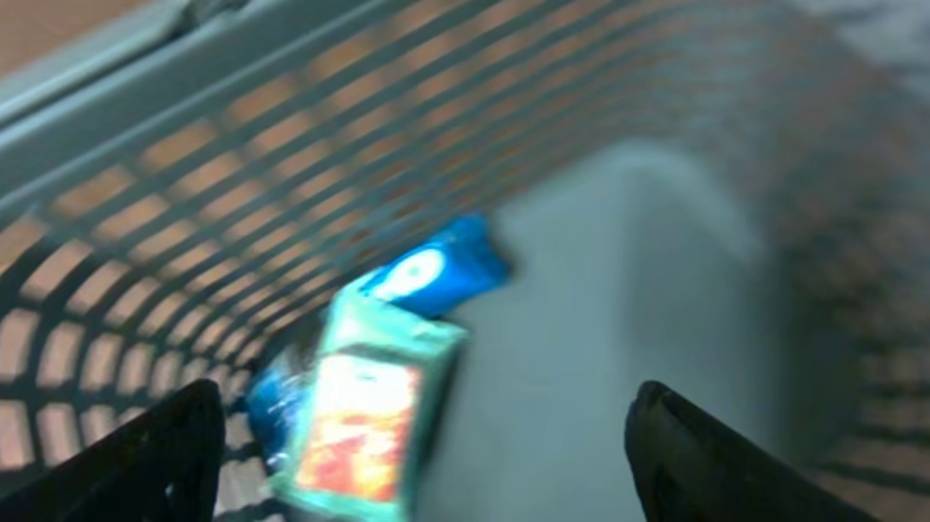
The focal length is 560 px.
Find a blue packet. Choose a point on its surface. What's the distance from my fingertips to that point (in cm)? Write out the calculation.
Where the fingertips would meet: pixel (417, 410), depth: about 9.5 cm
Blue packet: pixel (454, 266), depth: about 35.2 cm
Forward = object depth - fingertip depth = 35.2 - 9.5 = 25.7 cm
Right of the fingertips: about 2.1 cm
Down from the fingertips: about -0.1 cm
Total distance = sqrt(forward^2 + right^2 + down^2) = sqrt(25.7^2 + 2.1^2 + (-0.1)^2) = 25.8 cm
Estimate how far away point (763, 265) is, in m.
0.365
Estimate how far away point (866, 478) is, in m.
0.284
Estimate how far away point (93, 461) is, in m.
0.066
